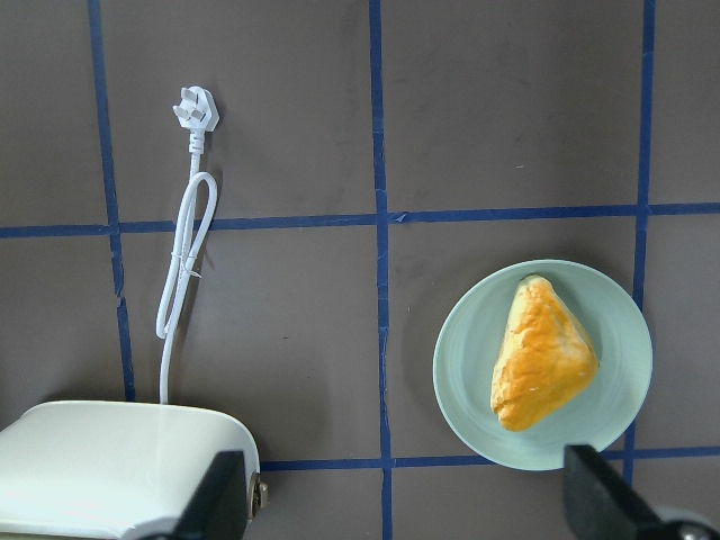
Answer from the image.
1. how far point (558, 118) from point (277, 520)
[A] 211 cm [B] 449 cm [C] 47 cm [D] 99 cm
[C] 47 cm
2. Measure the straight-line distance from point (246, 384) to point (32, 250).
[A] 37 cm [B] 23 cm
[B] 23 cm
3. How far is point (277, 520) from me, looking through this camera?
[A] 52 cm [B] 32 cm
[A] 52 cm
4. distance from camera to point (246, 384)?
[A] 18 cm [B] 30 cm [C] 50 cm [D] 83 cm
[C] 50 cm
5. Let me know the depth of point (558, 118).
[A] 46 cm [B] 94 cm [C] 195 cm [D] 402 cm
[A] 46 cm
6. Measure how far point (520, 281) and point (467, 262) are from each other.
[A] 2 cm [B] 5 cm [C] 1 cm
[B] 5 cm
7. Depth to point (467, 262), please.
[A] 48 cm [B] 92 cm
[A] 48 cm
